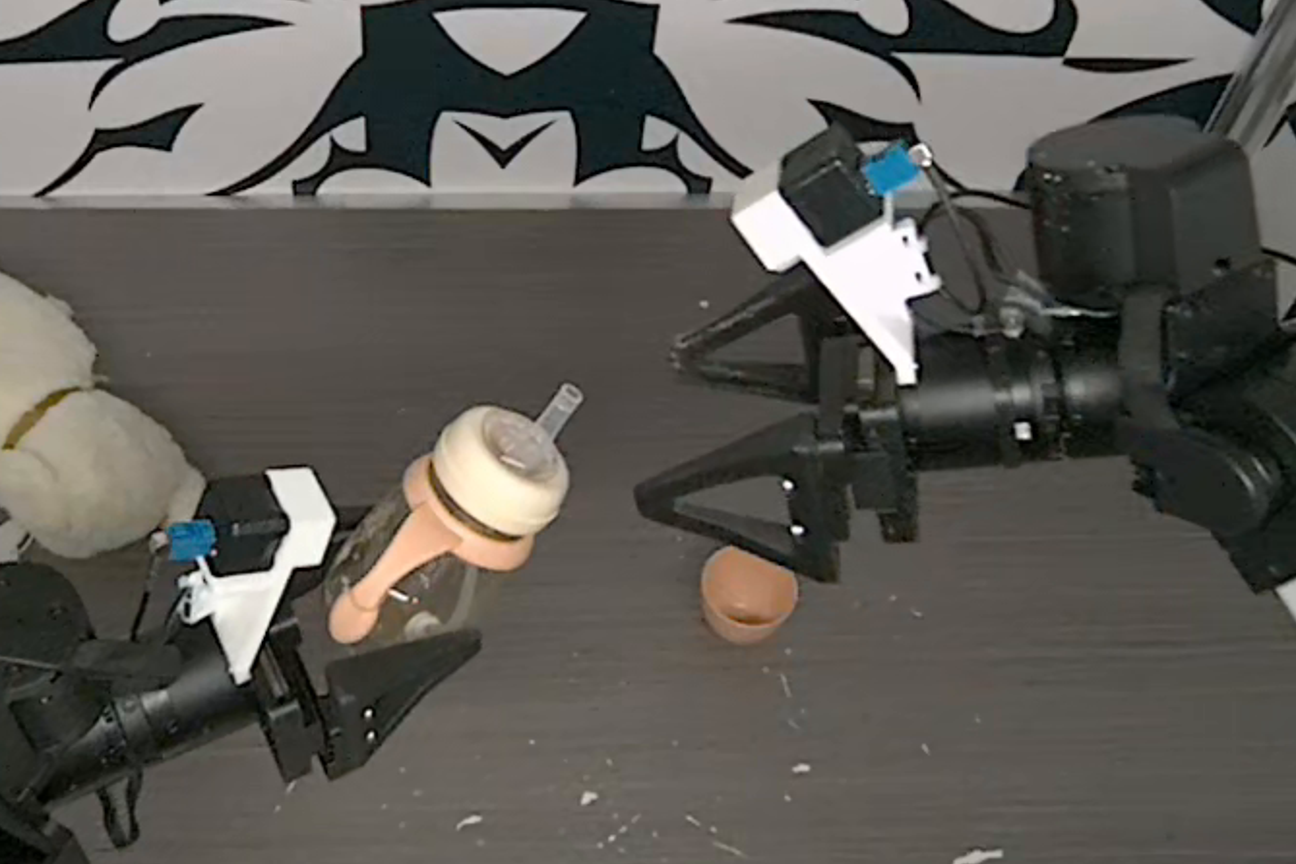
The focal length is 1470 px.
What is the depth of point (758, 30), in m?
1.16
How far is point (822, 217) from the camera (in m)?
0.53
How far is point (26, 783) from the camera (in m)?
0.57
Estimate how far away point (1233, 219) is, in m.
0.49
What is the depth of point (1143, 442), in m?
0.49
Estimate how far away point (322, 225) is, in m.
1.27
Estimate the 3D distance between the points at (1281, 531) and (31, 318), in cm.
81.6
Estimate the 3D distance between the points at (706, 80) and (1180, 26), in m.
0.37
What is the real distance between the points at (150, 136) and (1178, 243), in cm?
89.5
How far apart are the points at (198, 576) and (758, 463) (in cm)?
22.4
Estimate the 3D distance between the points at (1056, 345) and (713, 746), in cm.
47.0
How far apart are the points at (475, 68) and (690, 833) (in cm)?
59.9
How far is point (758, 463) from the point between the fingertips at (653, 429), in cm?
8.1
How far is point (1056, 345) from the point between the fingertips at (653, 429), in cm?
15.7
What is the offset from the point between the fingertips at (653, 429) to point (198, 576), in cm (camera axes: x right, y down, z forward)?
-18.4, 5.8, -2.1
